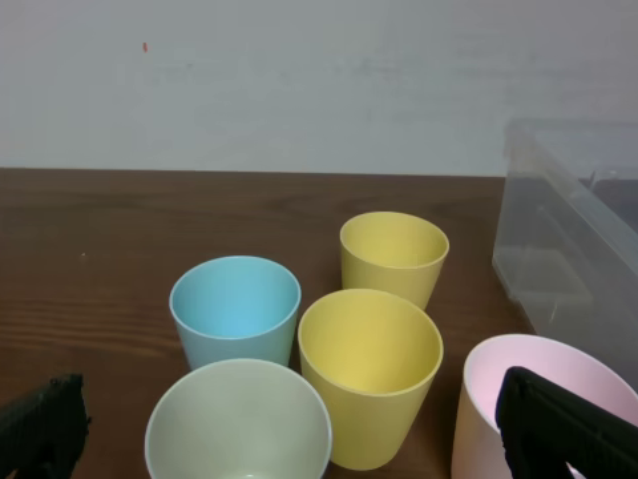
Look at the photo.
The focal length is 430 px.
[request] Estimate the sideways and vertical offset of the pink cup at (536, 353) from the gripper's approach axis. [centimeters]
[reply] Right by 13 centimeters, down by 8 centimeters.
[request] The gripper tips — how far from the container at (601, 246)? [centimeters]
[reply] ~21 centimeters.
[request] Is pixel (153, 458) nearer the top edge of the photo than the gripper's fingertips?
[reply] No.
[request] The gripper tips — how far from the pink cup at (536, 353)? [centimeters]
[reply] ~19 centimeters.
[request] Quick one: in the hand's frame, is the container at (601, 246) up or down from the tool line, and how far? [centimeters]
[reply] Down by 3 centimeters.
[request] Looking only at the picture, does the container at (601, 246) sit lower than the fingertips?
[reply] No.
